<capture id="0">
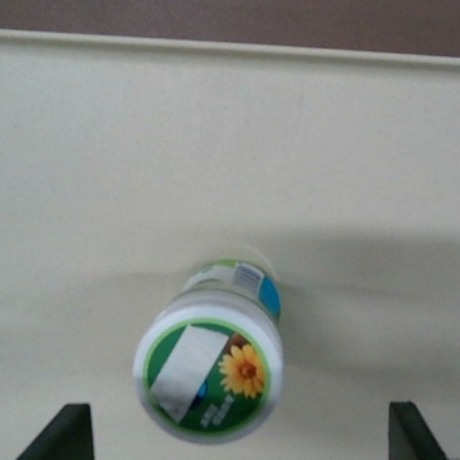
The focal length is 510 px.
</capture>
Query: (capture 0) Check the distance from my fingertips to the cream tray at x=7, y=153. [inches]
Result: 7.2 inches
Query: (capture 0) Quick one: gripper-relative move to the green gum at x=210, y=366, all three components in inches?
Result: left 0.5 inches, up 0.1 inches, forward 1.1 inches
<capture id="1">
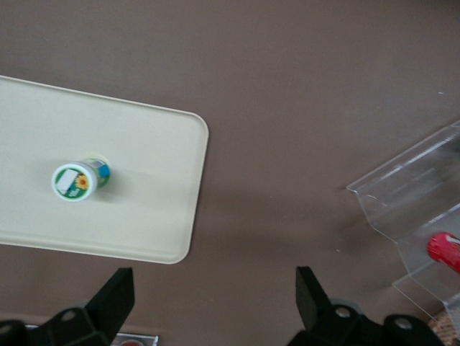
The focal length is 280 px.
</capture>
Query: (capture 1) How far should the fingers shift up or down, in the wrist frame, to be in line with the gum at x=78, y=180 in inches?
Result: up 0.6 inches
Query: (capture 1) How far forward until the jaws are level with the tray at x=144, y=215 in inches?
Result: 12.7 inches
